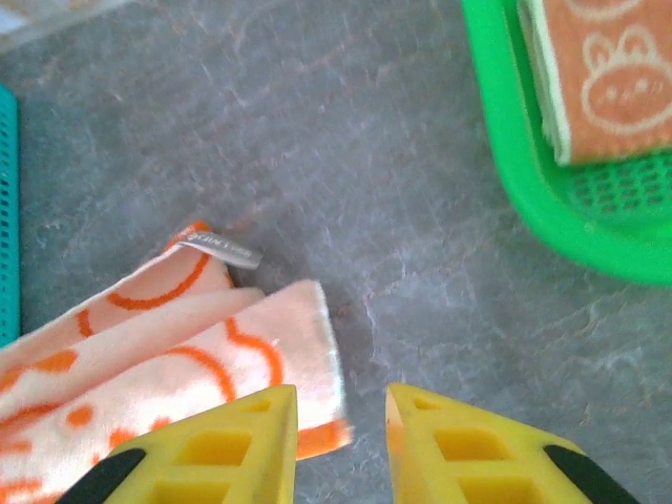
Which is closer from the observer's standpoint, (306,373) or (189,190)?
(306,373)

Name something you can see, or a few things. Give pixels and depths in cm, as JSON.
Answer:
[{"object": "small label", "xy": [221, 250], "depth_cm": 30.7}]

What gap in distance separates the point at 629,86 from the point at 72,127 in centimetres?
47.0

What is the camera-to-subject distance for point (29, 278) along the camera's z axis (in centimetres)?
39.9

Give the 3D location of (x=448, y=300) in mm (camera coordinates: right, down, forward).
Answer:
(71, 34, 269)

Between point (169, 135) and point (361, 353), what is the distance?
0.255 m

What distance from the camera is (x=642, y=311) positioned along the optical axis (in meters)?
0.234

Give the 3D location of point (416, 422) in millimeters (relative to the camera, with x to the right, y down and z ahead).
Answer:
(13, 30, 71)

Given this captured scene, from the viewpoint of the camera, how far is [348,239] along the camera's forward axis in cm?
29.8

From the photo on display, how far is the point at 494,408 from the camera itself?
9.91 inches

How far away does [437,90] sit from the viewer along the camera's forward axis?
11.47 inches

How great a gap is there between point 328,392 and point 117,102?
34.5 cm

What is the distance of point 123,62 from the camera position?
1.309 feet

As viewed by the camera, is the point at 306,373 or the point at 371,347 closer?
the point at 306,373

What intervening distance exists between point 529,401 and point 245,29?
0.362 m

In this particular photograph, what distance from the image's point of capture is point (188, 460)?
0.221 ft

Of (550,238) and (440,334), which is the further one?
(440,334)

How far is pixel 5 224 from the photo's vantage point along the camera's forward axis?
395mm
